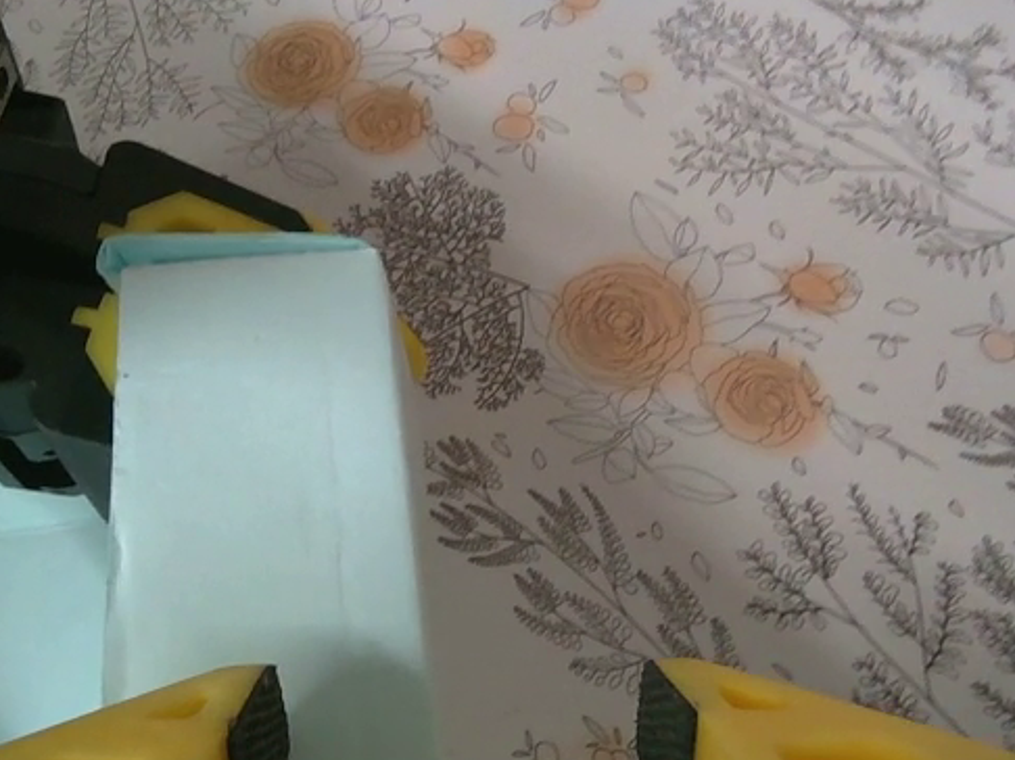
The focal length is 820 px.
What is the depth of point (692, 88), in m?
0.260
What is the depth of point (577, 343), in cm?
22.7
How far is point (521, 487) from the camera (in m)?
0.211
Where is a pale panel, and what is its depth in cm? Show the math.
Location: (262, 518)
Edge pixels: (109, 593), (417, 566)
Span in pixels = sqrt((417 - 109)^2 + (593 - 566)^2) = 309 px
Actual span: about 3.9 cm
Depth = focal length * actual span / span in pixels = 820 * 3.9 / 309 = 10.3 cm
